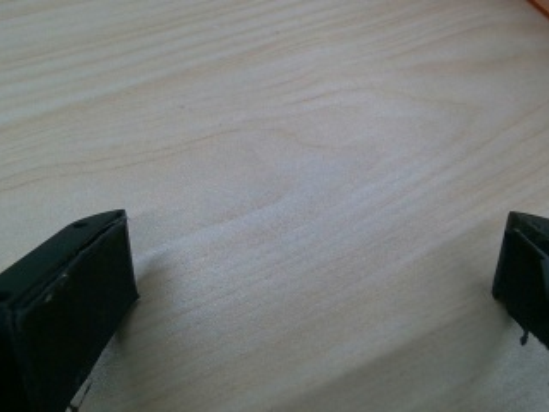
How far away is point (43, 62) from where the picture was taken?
0.549 feet

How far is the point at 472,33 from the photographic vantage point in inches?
7.02

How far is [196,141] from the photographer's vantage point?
15.0 centimetres

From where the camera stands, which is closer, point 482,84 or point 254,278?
point 254,278

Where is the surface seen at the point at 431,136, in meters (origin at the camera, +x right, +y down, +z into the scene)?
(0.065, -0.029, 0.152)

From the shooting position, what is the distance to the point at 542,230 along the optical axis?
0.08 meters

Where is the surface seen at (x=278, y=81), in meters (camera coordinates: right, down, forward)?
(0.002, -0.055, 0.163)

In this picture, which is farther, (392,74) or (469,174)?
(392,74)

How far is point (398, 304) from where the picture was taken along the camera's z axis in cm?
12.3

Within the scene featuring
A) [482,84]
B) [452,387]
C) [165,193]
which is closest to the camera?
[452,387]

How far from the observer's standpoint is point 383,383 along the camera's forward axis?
112 mm

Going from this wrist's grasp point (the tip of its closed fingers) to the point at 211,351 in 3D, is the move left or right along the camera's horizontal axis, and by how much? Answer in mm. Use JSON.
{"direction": "left", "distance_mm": 31}

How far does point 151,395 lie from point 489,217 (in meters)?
0.13

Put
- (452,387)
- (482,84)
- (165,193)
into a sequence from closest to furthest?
1. (452,387)
2. (165,193)
3. (482,84)

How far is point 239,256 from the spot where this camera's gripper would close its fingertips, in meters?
0.03

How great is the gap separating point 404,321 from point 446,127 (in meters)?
0.08

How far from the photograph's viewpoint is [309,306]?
122 mm

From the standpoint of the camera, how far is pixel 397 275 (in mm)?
127

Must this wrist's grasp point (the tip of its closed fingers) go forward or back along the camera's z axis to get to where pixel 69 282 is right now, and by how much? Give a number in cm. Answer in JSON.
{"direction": "back", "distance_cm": 4.3}

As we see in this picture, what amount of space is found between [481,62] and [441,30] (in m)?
0.03

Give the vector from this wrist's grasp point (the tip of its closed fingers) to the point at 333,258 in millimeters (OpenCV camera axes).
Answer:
(9, 11, 16)

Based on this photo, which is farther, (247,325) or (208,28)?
(208,28)

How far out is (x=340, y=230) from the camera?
0.439ft

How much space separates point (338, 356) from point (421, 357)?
0.03 meters

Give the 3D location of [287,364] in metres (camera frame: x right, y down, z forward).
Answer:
(0.004, 0.049, 0.115)

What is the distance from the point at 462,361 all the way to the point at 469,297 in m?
0.02

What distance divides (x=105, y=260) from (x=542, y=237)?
9.7 centimetres
